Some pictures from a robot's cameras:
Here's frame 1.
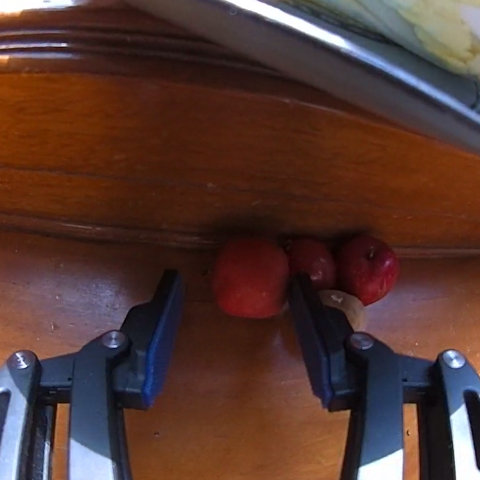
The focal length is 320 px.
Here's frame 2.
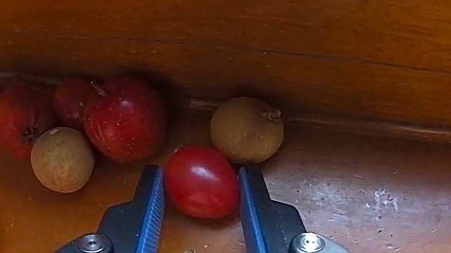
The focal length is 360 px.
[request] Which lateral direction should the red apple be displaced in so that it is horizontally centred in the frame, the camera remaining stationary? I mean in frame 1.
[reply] left
